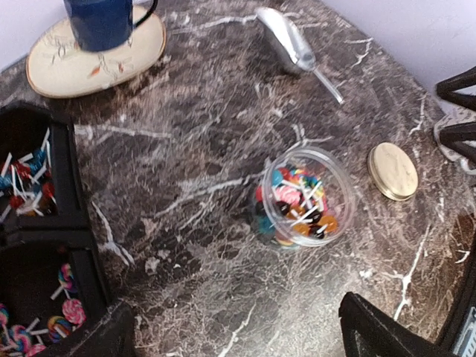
- What is the distance between the camera and the jar?
[A] 125 mm [B] 446 mm [C] 66 mm [D] 236 mm
- D
- how far left right up down to get on the metal scoop
[A] 77 mm left, 121 mm down [B] 77 mm left, 121 mm up [C] 77 mm right, 121 mm down [D] 77 mm right, 121 mm up
- D
- Which way is the jar, left or right of the gripper jaws?
[A] left [B] right
- B
- Tell me the along-axis distance from the gripper's tips to the gold lid.
[A] 338 mm [B] 133 mm [C] 212 mm
- C
- How far must the arm move sideways so the gripper is aligned with the gold lid?
[A] 208 mm left [B] 208 mm right
- B
- Measured only along the gripper's pointing direction, how far away from the fingertips is the metal scoop?
[A] 112 mm [B] 284 mm [C] 70 mm [D] 179 mm
- B
